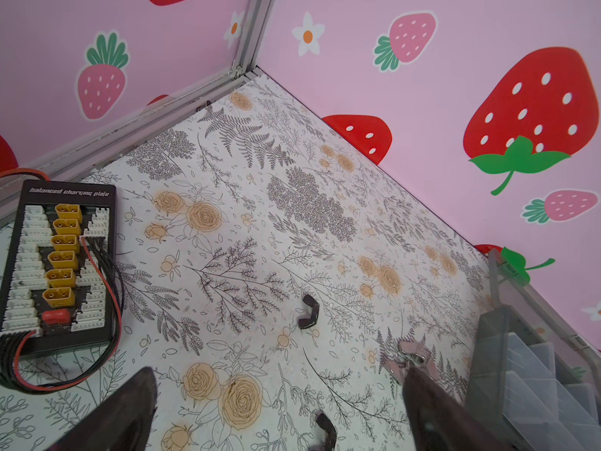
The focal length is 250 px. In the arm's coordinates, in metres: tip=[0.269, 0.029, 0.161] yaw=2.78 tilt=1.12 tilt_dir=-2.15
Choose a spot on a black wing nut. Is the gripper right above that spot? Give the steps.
Black wing nut: at (308, 322)
Going straight down, the gripper lands at: (201, 406)
Offset right in the image ≈ 0.102 m
Offset up in the image ≈ 0.075 m
Image right, in the arm's axes = (cos(yaw), sin(yaw)) = (cos(2.78), sin(2.78)) = (-0.935, 0.354)
Image up, in the arm's axes = (-sin(yaw), cos(yaw)) = (-0.354, -0.935)
Move = offset right · image right + offset up · image up = 0.102 · (-0.935, 0.354) + 0.075 · (-0.354, -0.935) = (-0.122, -0.034) m
Goal = tip + move = (0.269, 0.029) + (-0.122, -0.034) = (0.147, -0.005) m
Distance to move = √((-0.122)² + (-0.034)²) = 0.127 m
Lined up (within 0.02 m)? 0.127 ≥ 0.02, so no
